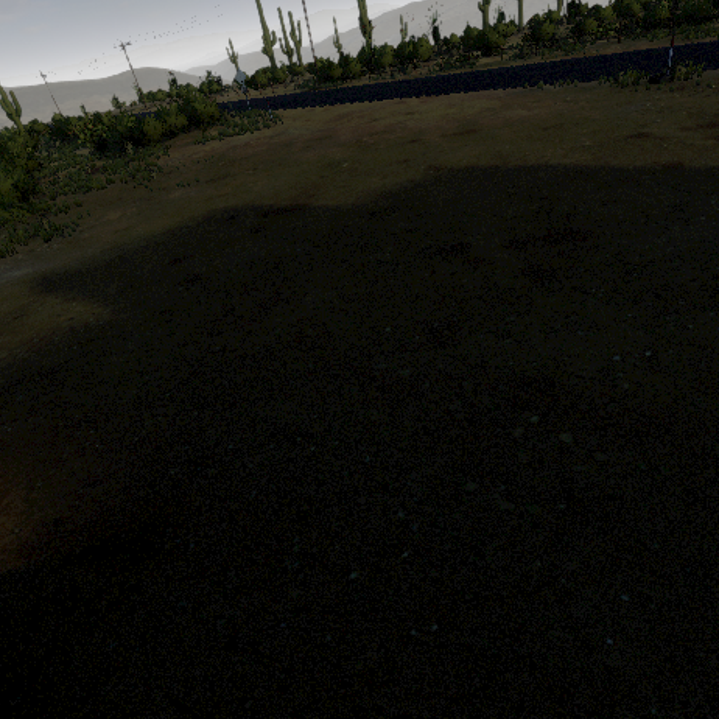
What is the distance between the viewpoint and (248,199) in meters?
14.6

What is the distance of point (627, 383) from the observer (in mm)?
4486

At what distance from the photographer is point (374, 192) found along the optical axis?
12363 mm

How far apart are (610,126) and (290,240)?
9.15 meters

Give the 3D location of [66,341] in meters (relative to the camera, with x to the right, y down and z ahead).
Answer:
(-4.59, -0.25, 8.12)

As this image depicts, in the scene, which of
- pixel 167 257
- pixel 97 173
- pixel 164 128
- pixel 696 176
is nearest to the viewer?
pixel 696 176

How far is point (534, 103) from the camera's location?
17.9 m

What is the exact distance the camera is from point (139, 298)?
933cm

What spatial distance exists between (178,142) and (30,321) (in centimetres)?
2349

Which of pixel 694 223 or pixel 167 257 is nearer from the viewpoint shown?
pixel 694 223

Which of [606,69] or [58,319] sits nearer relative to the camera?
[58,319]

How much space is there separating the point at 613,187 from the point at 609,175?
884 millimetres

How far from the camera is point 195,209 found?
15.1 metres

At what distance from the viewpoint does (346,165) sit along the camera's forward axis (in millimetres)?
15932

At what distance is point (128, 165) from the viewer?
82.1 feet

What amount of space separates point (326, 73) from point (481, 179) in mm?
38863

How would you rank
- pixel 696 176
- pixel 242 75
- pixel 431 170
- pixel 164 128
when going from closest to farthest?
1. pixel 696 176
2. pixel 431 170
3. pixel 164 128
4. pixel 242 75

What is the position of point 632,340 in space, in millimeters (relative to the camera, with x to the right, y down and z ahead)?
(2821, -195, 5021)

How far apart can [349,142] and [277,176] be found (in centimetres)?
388

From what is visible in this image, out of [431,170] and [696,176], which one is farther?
[431,170]

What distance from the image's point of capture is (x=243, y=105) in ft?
147

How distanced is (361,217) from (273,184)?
19.3ft

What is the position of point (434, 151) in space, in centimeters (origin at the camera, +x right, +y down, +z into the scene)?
(223, -597, 1484)
